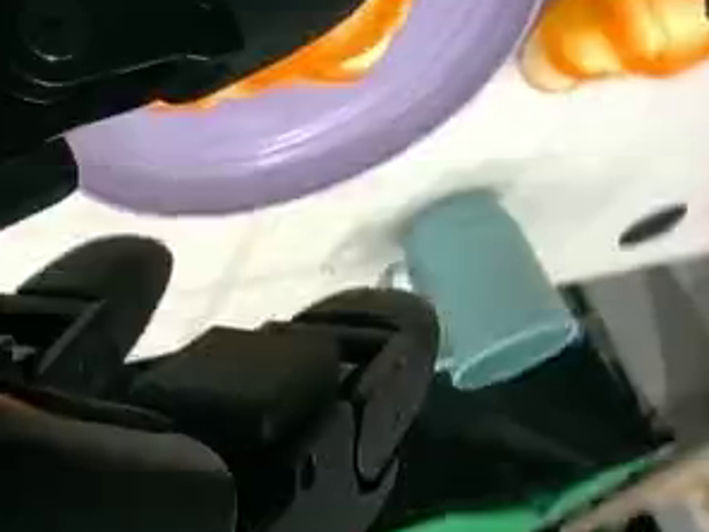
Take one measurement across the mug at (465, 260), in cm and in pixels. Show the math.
True size: about 12.1 cm
Endpoints: (435, 199), (522, 373)
Apparent size = sqrt((522 - 435)^2 + (373 - 199)^2) = 195 px
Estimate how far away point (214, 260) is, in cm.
50.9
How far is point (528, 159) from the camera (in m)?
0.54
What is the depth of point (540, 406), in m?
1.06
